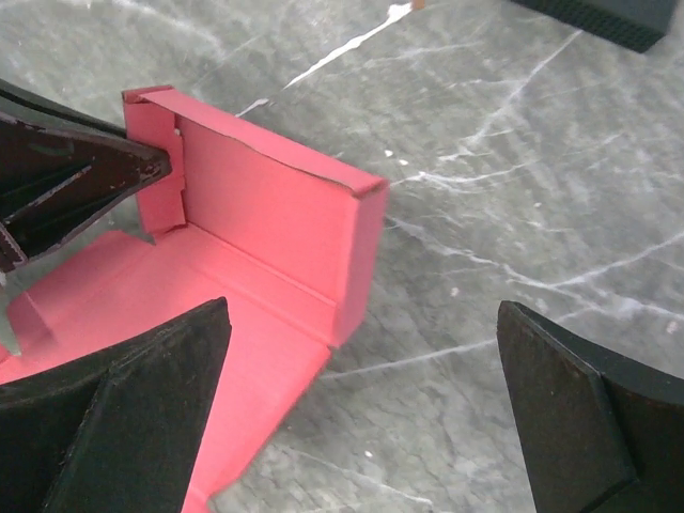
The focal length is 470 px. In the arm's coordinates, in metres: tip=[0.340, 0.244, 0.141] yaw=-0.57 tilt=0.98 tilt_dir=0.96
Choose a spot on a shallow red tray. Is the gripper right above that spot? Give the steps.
Shallow red tray: pixel (261, 216)
Spot straight below the gripper: (361, 309)
Error right in the image ~ -0.051 m
Error up in the image ~ 0.047 m
Image right, in the arm's axes = (cos(yaw), sin(yaw)) = (cos(-0.57), sin(-0.57)) = (0.842, -0.540)
Image up, in the arm's axes = (-sin(yaw), cos(yaw)) = (0.540, 0.842)
Move = error right * image right + error up * image up = -0.051 * (0.842, -0.540) + 0.047 * (0.540, 0.842) = (-0.018, 0.067) m
Target = tip + move = (0.340, 0.244) + (-0.018, 0.067) = (0.322, 0.311) m
Distance to move = sqrt((-0.018)**2 + 0.067**2) = 0.069 m
Lined up (within 0.02 m)? 0.069 >= 0.02, so no
